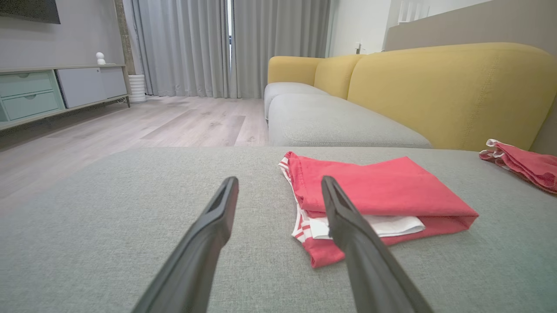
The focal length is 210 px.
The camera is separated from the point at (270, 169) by 37.1 cm.
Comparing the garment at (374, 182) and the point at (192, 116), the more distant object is the point at (192, 116).
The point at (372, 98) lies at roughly 126.1 cm from the camera.
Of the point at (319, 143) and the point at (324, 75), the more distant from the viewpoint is the point at (324, 75).
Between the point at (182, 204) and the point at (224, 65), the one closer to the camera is the point at (182, 204).
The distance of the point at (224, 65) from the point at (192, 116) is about 154.9 cm.
